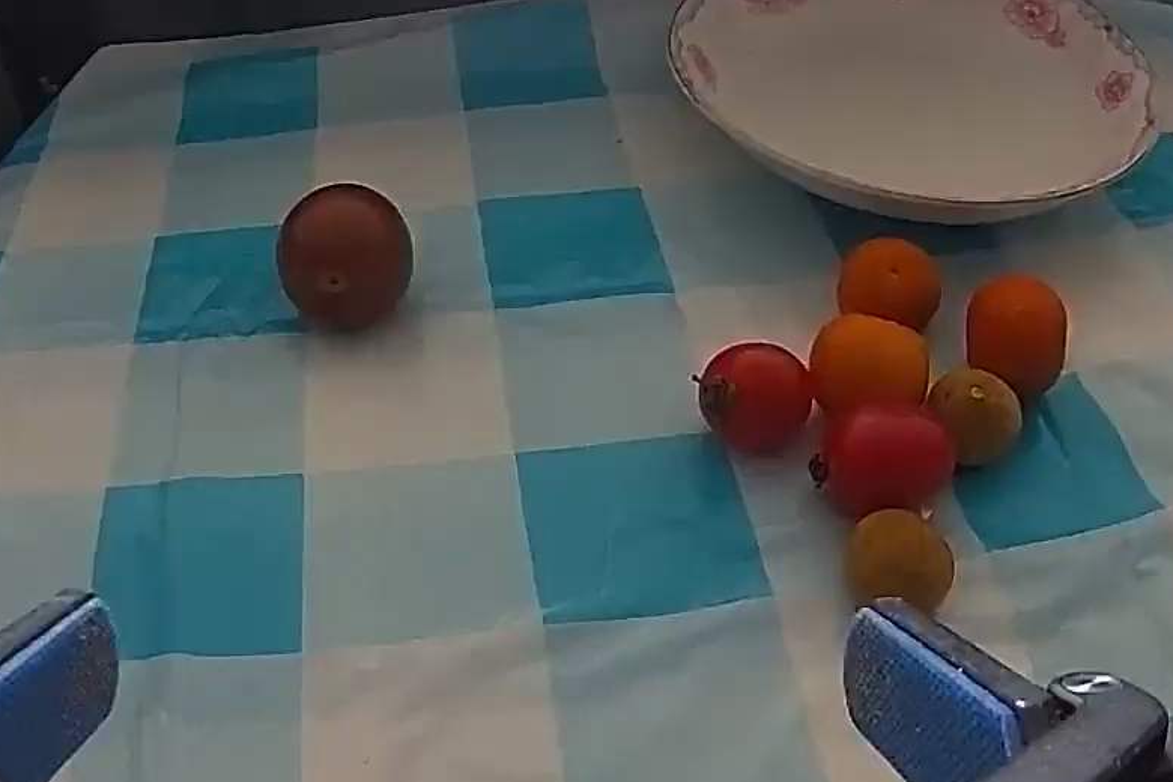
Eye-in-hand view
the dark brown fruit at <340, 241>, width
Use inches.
~1.5in

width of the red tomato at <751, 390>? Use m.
~0.029m

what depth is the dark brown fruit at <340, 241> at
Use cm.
~30.7cm

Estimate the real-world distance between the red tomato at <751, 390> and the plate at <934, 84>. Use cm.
~18.7cm

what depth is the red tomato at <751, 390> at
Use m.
~0.269m

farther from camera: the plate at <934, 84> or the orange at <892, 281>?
The plate

